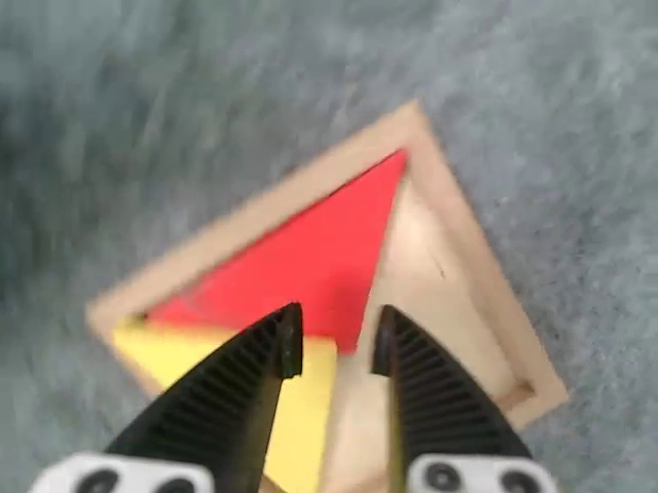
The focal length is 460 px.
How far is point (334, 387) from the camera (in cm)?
16.7
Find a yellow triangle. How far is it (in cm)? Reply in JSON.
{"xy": [162, 353], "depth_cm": 15.1}
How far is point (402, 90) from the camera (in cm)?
14.9
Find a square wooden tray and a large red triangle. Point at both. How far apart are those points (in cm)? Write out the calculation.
Square wooden tray: at (439, 272), depth ~ 16.4 cm
Large red triangle: at (316, 262), depth ~ 15.1 cm
Offset across the image ~ 4.3 cm
Depth offset = 16.4 - 15.1 = 1.3 cm
Total distance = sqrt(offset across the image**2 + depth offset**2) = sqrt(4.3**2 + 1.3**2) = 4.5 cm
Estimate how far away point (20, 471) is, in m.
0.162
